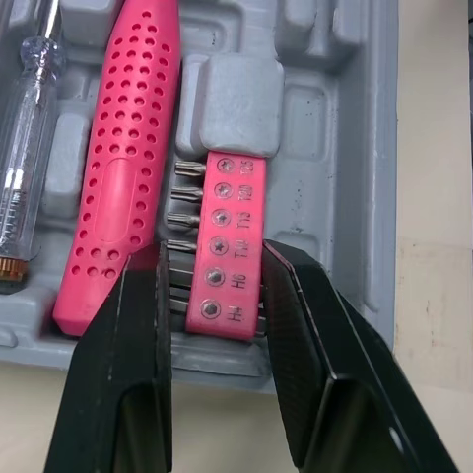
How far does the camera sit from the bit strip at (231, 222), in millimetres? Maybe 100 mm.
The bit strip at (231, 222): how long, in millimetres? My estimate is 48 mm.
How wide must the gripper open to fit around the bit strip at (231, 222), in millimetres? It's about 16 mm across.
